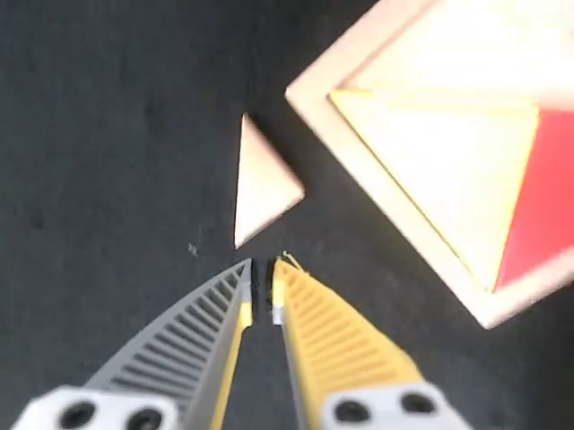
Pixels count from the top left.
(1) For the log: distance between the tan triangle at <261, 184> and the spot at pixel <310, 388>?
Solution: 0.090 meters.
(2) For the log: distance between the spot at pixel <291, 87> and the spot at pixel <191, 55>?
Solution: 0.037 meters.
(3) For the log: distance between the spot at pixel <450, 154> and the spot at pixel <88, 56>?
Solution: 0.137 meters.
(4) For the log: distance between the spot at pixel <397, 135> and the spot at pixel <531, 99>?
Solution: 0.046 meters.
(5) the depth at the tan triangle at <261, 184>?
Solution: 0.157 meters.
(6) More than 0.2 meters between the camera and the spot at pixel <191, 55>? (Y/N)
Solution: N.
